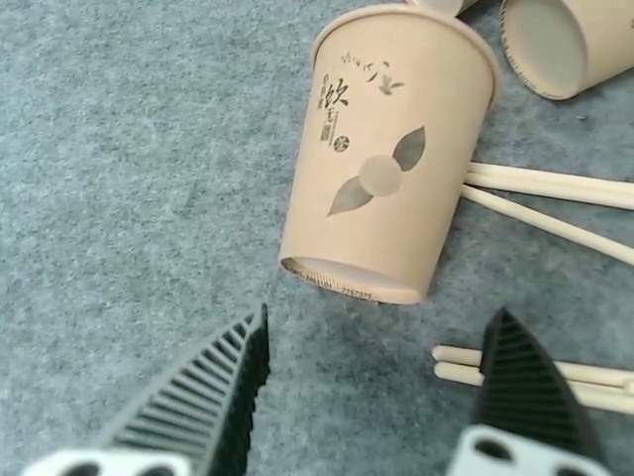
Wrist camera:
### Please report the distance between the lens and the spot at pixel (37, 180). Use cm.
19.4 centimeters

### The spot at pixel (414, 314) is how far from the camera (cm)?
15.8 centimeters

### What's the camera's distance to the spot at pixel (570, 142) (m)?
0.177 meters

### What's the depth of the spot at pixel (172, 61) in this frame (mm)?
213 millimeters

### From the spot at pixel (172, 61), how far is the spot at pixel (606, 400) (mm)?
217 millimeters

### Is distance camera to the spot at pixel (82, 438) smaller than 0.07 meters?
no

